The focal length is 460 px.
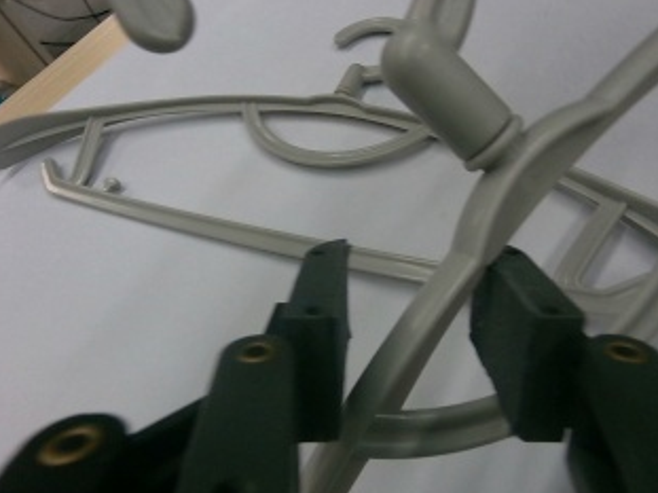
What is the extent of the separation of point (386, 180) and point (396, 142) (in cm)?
2.2

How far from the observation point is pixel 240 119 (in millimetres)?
295

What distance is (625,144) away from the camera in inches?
8.55

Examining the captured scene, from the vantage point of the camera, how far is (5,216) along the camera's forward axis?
0.296 metres

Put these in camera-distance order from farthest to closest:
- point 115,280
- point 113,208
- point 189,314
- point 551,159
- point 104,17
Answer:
point 104,17, point 113,208, point 115,280, point 189,314, point 551,159

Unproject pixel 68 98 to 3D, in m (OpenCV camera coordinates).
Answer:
(-0.188, -0.108, 0.353)

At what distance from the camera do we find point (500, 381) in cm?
8.3

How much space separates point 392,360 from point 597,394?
0.124ft

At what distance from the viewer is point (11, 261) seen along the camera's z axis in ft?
0.896

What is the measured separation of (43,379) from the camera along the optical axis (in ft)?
0.738

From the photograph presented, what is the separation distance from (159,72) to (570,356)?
34.9cm

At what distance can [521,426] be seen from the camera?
7.6cm

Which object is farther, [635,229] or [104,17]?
[104,17]

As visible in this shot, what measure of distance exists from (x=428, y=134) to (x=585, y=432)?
200 millimetres

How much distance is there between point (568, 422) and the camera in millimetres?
72

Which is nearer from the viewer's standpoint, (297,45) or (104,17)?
(297,45)

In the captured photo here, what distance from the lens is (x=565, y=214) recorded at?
8.06 inches

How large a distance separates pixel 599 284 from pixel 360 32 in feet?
0.739

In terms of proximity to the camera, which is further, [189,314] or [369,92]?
[369,92]

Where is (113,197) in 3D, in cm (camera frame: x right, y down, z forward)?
(-12.2, -2.8, 27.5)

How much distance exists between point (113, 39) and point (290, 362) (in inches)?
17.25

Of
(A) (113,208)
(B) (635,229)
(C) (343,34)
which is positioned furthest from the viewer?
(C) (343,34)

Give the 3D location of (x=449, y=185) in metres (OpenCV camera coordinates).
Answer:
(0.062, -0.031, 0.230)
